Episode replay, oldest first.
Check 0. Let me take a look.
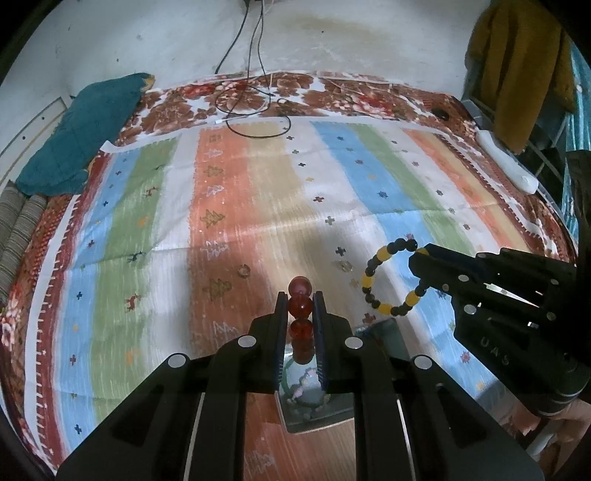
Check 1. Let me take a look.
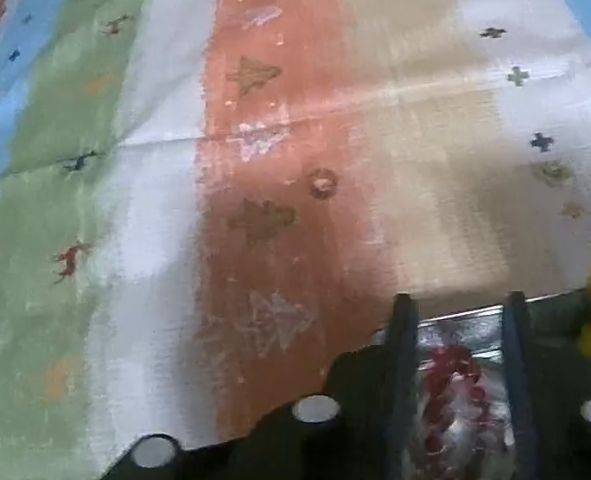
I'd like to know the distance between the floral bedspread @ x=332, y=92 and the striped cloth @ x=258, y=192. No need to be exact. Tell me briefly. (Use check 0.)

About 24 in, straight-line.

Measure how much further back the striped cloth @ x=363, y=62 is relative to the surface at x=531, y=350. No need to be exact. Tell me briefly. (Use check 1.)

That's about 12 in.

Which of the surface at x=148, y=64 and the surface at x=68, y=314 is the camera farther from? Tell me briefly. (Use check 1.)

It would be the surface at x=148, y=64.

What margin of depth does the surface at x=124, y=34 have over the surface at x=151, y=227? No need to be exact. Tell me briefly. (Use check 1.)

About 4 in.

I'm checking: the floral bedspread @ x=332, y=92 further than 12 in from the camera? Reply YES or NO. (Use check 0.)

YES

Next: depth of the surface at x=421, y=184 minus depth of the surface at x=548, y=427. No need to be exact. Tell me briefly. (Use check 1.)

It's 10 in farther away.

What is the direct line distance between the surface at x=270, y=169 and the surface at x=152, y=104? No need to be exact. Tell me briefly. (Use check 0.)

Roughly 25 in.

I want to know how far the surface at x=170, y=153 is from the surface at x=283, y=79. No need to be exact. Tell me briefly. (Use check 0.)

Somewhere around 22 in.

